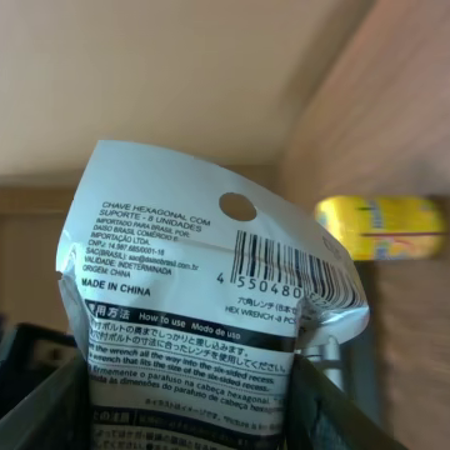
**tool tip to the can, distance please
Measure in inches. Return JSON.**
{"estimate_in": 11.2}

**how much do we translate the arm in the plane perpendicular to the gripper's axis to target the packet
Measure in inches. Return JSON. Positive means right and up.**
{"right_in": 0.1, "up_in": 1.0}

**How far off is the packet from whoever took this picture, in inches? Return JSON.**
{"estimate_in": 3.3}

